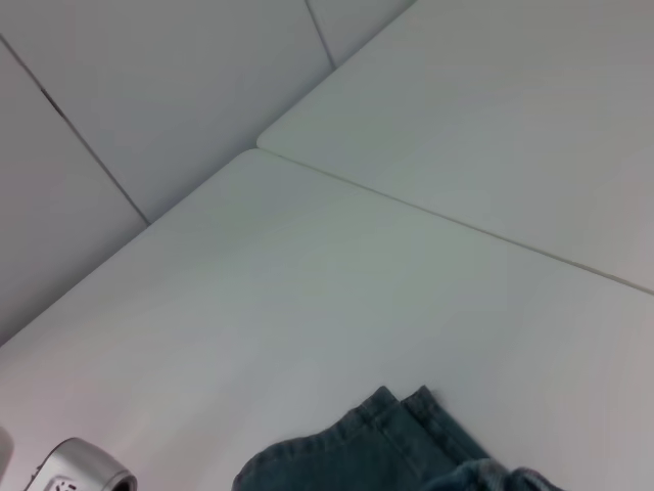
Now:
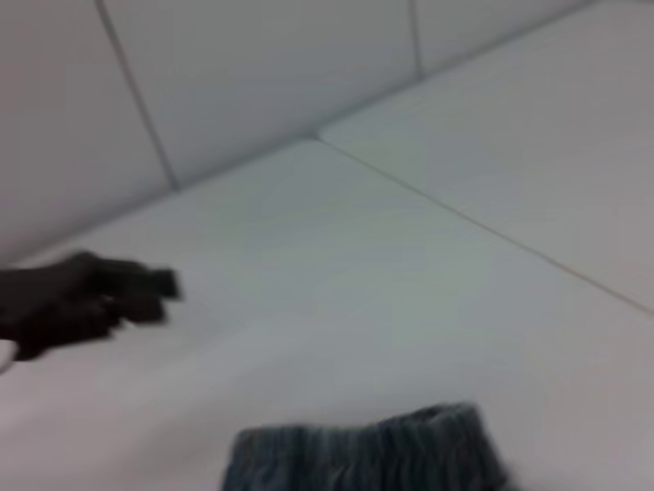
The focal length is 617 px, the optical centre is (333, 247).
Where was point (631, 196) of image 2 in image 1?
[510, 152]
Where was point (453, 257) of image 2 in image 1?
[381, 236]
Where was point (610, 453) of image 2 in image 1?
[504, 368]
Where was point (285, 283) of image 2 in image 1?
[256, 289]
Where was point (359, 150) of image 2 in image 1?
[293, 151]
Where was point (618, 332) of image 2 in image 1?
[505, 274]
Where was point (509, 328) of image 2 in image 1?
[428, 288]
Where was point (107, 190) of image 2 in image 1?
[90, 240]
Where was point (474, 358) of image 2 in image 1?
[406, 318]
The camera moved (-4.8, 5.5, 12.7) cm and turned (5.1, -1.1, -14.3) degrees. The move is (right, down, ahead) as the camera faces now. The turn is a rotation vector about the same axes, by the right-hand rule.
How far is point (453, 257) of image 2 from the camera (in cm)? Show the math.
Match in image 1: (381, 236)
Lens distortion: small
Corrected for the turn = (381, 236) rotated by (-5.1, 1.1, 14.3) degrees = (387, 304)
Shift in x = 387 - 453 = -66 px
Pixels from centre = 387 - 333 = 54 px
Depth = (focal length * move right - pixels from centre * move ahead) / shift = (617 * (-4.8) - 54 * 12.7) / (-66) = (-2961.6 - 685.8) / (-66) = -3647.4 / (-66) = 55.3 cm
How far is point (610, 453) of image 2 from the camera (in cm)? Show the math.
Match in image 1: (504, 368)
Lens distortion: small
Corrected for the turn = (504, 368) rotated by (-5.1, 1.1, 14.3) degrees = (478, 468)
Shift in x = 478 - 610 = -132 px
Pixels from centre = 478 - 333 = 145 px
Depth = (focal length * move right - pixels from centre * move ahead) / shift = (617 * (-4.8) - 145 * 12.7) / (-132) = (-2961.6 - 1841.5) / (-132) = -4803.1 / (-132) = 36.4 cm
